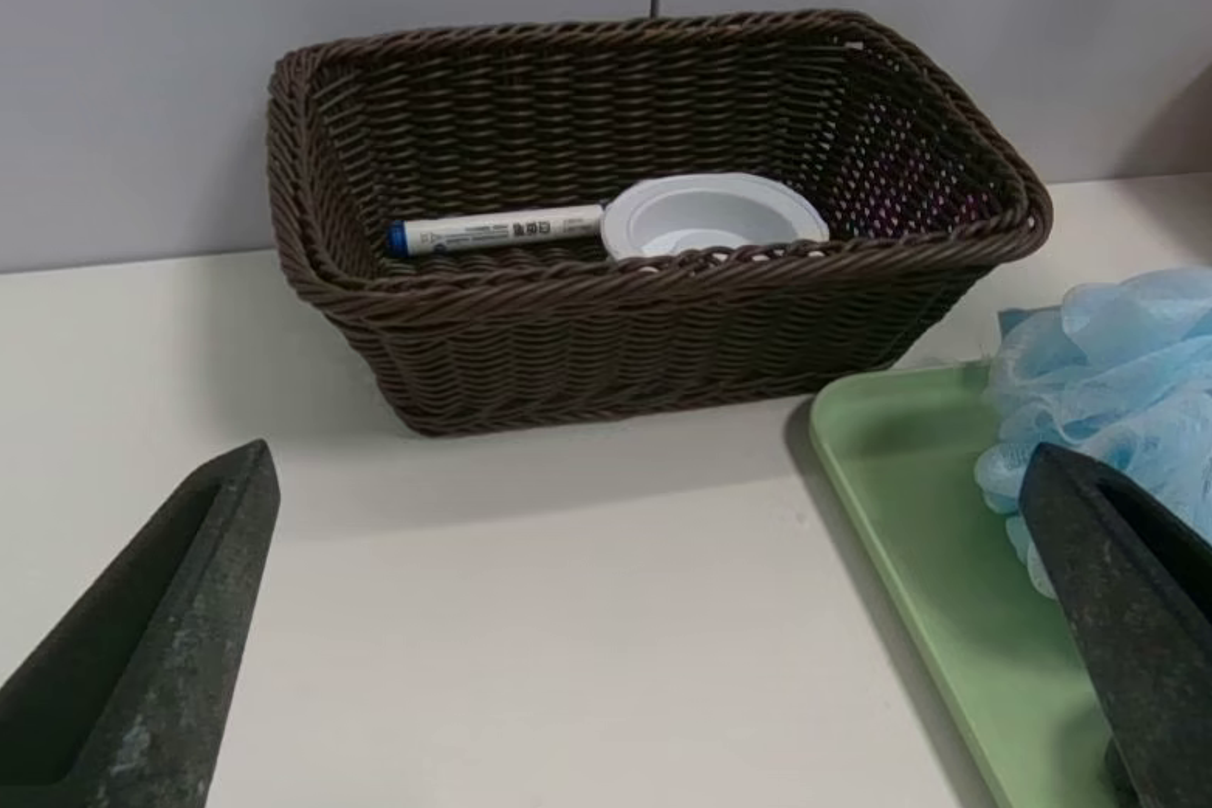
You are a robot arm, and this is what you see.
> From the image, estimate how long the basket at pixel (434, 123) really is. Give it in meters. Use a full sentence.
In real life, the basket at pixel (434, 123) is about 0.290 meters long.
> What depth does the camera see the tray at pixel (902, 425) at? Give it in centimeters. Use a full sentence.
The camera is separated from the tray at pixel (902, 425) by 43.5 centimeters.
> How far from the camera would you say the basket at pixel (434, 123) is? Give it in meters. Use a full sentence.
From where the picture was taken, the basket at pixel (434, 123) is about 0.481 meters away.
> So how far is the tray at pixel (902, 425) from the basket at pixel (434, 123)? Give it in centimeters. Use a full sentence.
As the crow flies, the tray at pixel (902, 425) to the basket at pixel (434, 123) is 26.1 centimeters.
